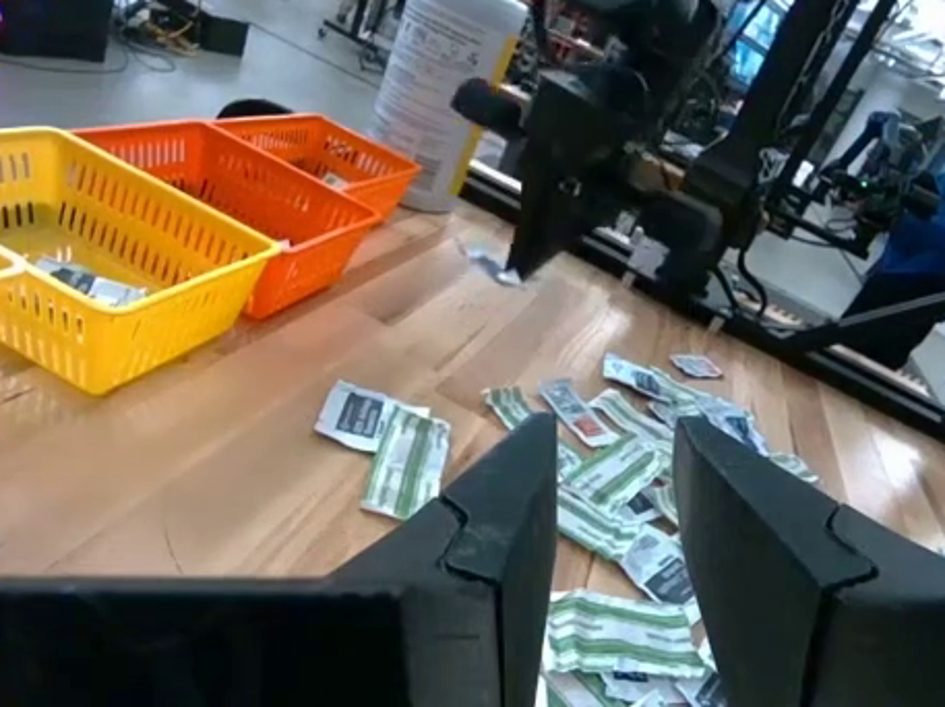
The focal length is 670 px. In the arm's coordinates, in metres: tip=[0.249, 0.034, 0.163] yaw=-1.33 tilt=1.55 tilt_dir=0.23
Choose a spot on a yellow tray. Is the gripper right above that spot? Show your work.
Yellow tray: at (65, 203)
Where the gripper would land: below the picture
Offset right in the picture ~ -0.266 m
Offset up in the picture ~ 0.285 m
Picture right, in the arm's axes = (cos(yaw), sin(yaw)) = (cos(-1.33), sin(-1.33)) = (0.238, -0.971)
Picture up, in the arm's axes = (-sin(yaw), cos(yaw)) = (0.971, 0.238)
Move = offset right * picture right + offset up * picture up = -0.266 * (0.238, -0.971) + 0.285 * (0.971, 0.238) = (0.213, 0.326) m
Goal = tip + move = (0.249, 0.034) + (0.213, 0.326) = (0.462, 0.360) m
Length of the move = sqrt(0.213**2 + 0.326**2) = 0.389 m
Lined up (within 0.02 m)? 0.389 >= 0.02, so no
